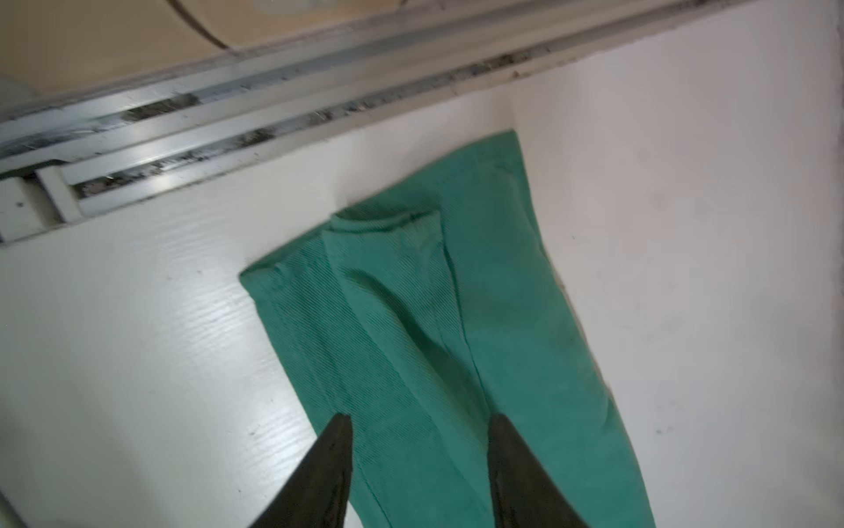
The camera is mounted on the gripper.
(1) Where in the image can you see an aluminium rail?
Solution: (274, 115)
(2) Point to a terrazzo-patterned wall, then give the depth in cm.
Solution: No terrazzo-patterned wall in view, so I can't say.
